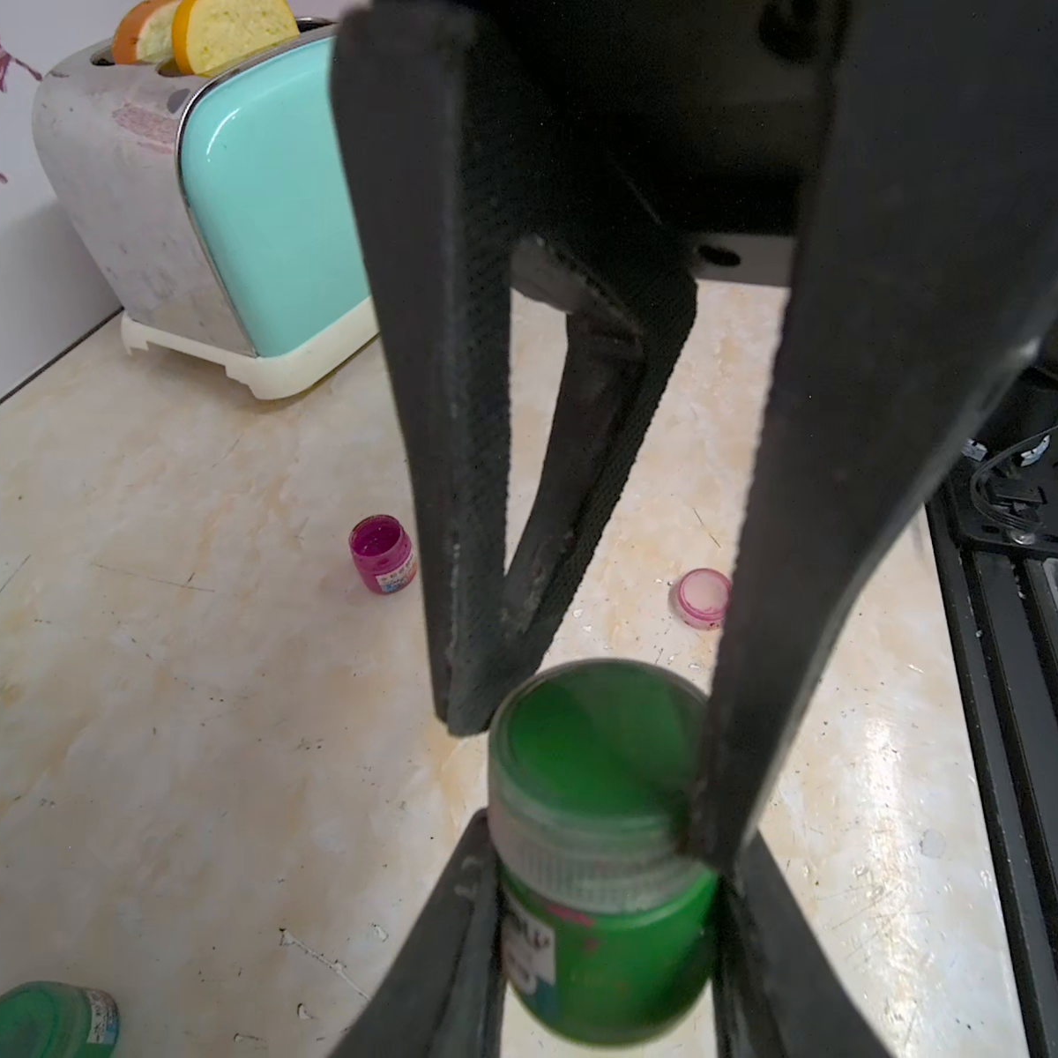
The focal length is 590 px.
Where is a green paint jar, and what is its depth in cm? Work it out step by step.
Position in the image: (607, 963)
Edges: (498, 861), (681, 846)
Size in the image = √((681 − 498)² + (861 − 846)²) = 184 px
Actual size ≈ 2.3 cm
Distance = focal length × actual size / size in the image = 590 × 2.3 / 184 = 7.4 cm
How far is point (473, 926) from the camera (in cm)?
6.7
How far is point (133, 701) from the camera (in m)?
0.31
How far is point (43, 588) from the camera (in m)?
0.36
